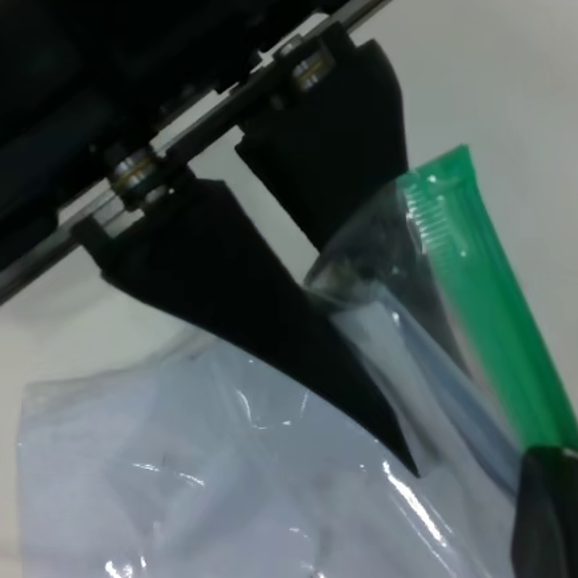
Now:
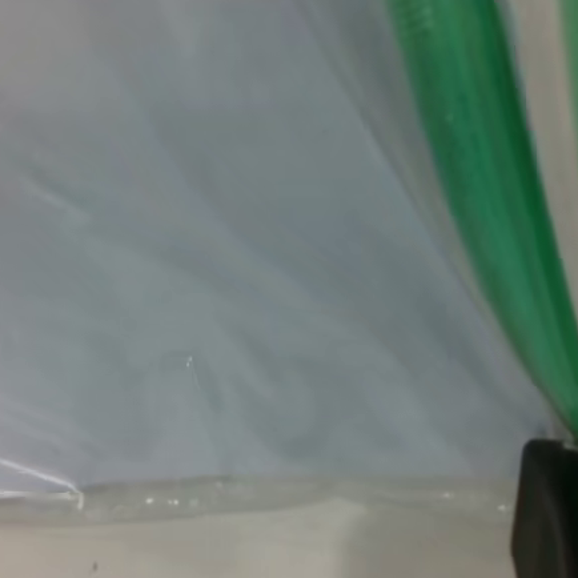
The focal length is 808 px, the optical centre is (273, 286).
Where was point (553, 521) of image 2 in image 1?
on the gripper
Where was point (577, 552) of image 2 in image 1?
on the gripper
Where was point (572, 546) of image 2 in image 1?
on the gripper
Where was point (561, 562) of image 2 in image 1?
on the gripper
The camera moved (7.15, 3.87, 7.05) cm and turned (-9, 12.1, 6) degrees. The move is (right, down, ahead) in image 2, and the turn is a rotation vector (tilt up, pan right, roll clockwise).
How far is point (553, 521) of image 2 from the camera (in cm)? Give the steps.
In image 1: it moves with the camera, so can't triangulate
Depth by eye ≈ 10.3 cm
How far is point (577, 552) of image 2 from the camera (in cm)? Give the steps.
In image 1: it moves with the camera, so can't triangulate
Depth by eye ≈ 9.5 cm
